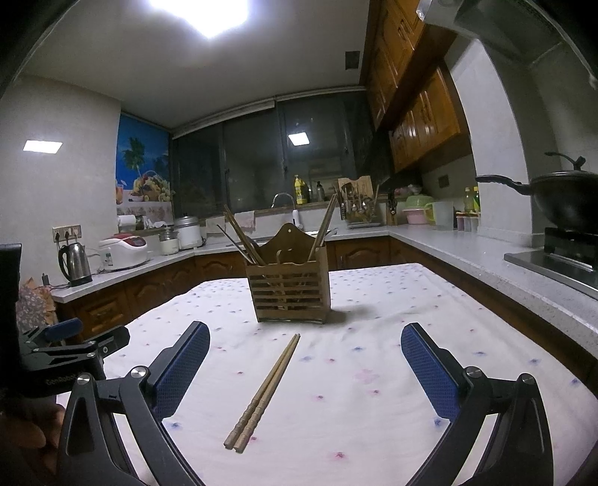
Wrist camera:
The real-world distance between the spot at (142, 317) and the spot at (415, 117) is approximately 1.67 metres.
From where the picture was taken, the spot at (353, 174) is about 2.01 metres away.
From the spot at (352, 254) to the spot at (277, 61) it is 1.69 metres.
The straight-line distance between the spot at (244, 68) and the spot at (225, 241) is 1.63 metres.
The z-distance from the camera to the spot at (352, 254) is 1.45 metres.
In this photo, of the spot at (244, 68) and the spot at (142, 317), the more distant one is the spot at (244, 68).
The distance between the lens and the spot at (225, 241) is 2.13 metres.
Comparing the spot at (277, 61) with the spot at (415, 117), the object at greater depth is the spot at (277, 61).
